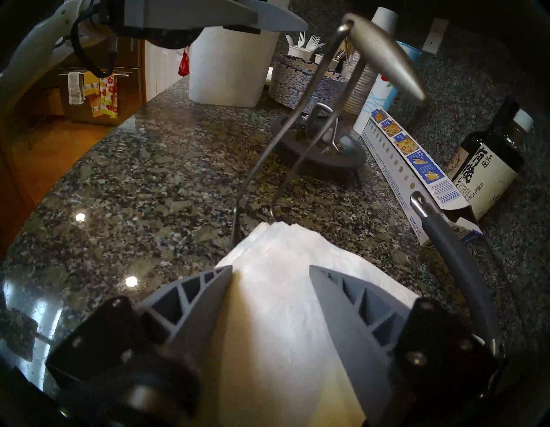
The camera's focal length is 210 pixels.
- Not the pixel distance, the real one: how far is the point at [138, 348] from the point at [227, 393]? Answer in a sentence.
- It comes to 0.053 meters.
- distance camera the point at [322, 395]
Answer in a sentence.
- The point at [322, 395] sits about 0.084 meters away.
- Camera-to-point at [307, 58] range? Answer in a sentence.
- That's 0.667 meters.
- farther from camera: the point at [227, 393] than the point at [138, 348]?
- Yes
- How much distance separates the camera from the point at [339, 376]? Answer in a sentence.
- I'd say 0.089 meters.
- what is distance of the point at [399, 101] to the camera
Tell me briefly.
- Around 0.573 meters.
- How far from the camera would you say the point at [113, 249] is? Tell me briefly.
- 0.150 meters.
